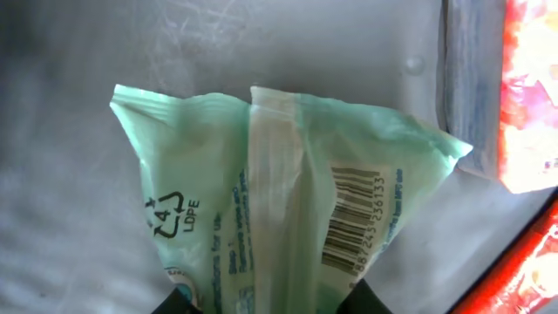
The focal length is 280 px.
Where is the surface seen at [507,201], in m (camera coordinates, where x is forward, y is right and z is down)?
(0.107, 0.088, 0.017)

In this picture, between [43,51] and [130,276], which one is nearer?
[43,51]

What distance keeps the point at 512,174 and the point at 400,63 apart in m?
0.04

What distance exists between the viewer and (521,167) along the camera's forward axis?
0.07 m

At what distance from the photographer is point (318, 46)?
8.8cm

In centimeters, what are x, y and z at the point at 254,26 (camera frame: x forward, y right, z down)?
(8.4, -0.7, -3.9)

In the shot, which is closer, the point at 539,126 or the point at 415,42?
the point at 539,126

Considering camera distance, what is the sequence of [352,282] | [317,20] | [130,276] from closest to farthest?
1. [352,282]
2. [317,20]
3. [130,276]

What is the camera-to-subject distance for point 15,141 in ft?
0.28

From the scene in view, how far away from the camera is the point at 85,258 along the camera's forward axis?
4.01 inches

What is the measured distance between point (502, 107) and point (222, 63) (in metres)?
0.08

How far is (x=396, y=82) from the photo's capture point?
0.307 feet

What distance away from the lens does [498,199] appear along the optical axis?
10.7 cm

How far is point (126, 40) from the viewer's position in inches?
3.17

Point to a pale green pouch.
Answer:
(261,201)

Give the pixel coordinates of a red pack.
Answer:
[527, 87]

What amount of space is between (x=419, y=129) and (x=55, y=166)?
114mm

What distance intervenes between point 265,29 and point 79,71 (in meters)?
0.06

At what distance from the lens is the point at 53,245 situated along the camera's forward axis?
0.10 meters
